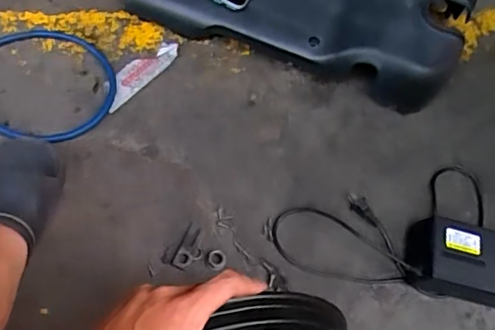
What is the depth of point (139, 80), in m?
0.812
